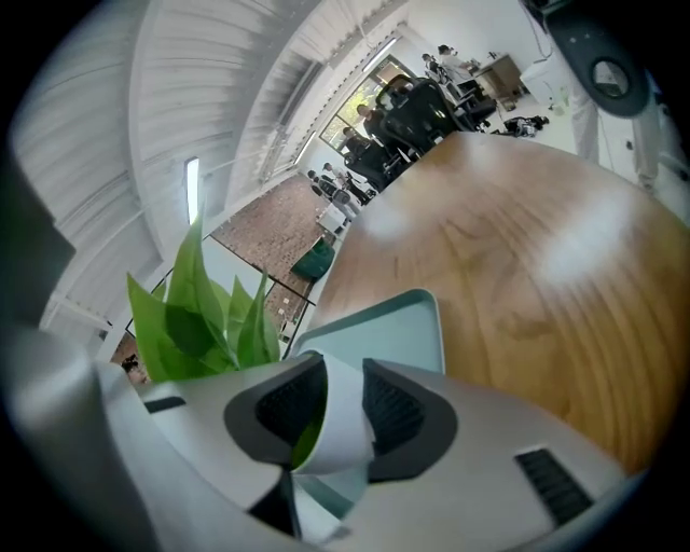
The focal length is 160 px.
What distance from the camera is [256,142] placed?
8.530ft

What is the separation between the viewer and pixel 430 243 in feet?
0.747

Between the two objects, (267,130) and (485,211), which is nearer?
(485,211)

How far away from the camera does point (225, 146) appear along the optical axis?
1.948 metres

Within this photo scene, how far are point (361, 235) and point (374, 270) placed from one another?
0.231 meters

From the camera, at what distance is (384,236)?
37.5cm

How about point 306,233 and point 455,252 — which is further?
point 306,233

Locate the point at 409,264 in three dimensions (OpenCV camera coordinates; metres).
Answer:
(0.100, -0.016, 0.242)

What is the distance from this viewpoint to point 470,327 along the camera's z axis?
4.62 inches

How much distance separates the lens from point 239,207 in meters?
3.284

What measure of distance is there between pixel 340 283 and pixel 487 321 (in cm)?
34.5

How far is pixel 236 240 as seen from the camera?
297.8 centimetres

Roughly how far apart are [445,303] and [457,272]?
0.132 feet

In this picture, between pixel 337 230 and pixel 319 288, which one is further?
pixel 337 230

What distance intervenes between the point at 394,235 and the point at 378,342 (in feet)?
0.761

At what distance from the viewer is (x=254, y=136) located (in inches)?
95.20

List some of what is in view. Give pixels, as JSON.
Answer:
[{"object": "white pot", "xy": [343, 432]}]

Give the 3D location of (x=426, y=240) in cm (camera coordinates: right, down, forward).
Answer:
(12.9, -5.3, 23.9)
